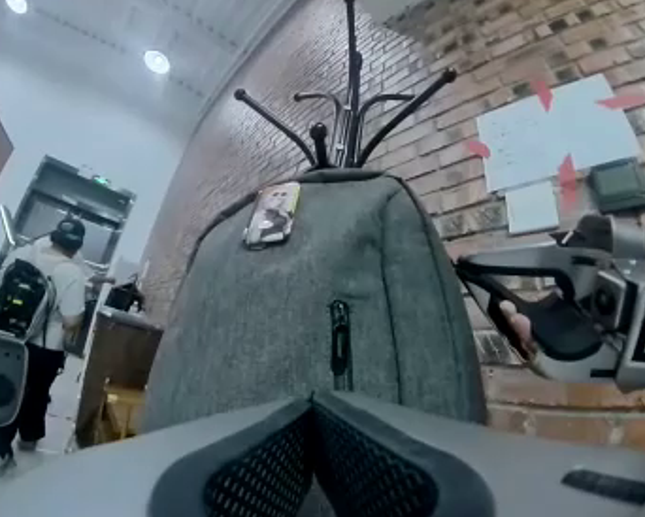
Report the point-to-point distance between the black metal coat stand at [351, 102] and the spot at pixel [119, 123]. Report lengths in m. 4.92
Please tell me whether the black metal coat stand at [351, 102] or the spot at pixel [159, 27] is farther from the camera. spot at pixel [159, 27]
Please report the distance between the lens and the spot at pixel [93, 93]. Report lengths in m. 3.37
